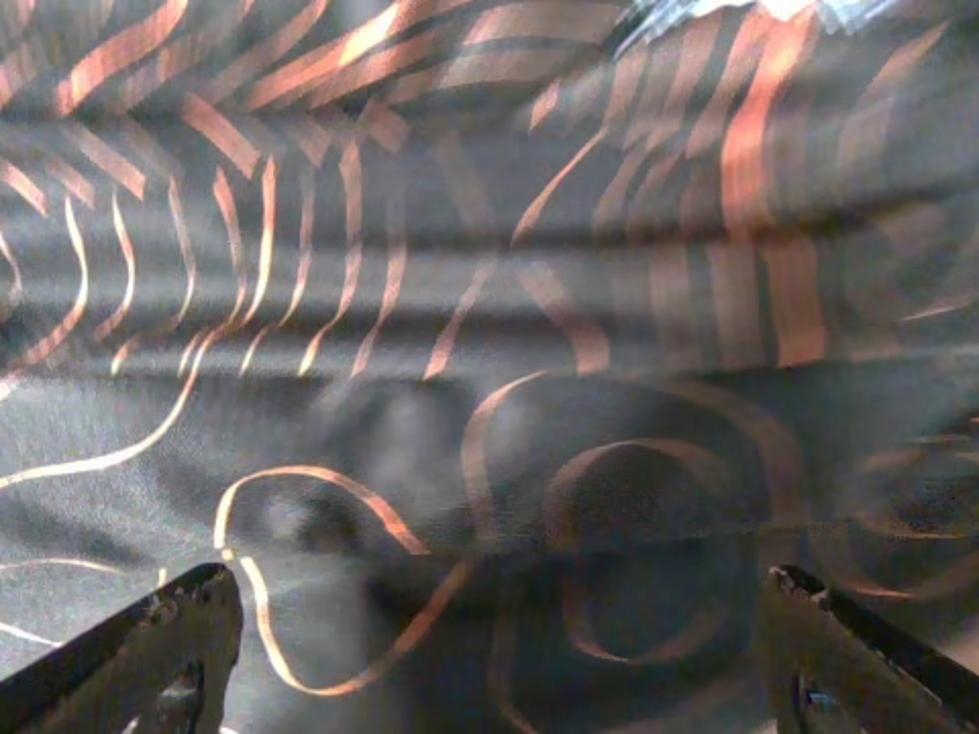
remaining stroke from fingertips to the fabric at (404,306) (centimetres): 4.2
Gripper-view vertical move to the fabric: up
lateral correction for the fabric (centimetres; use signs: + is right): -1.7
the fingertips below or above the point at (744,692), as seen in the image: above
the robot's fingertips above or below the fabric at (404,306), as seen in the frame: below
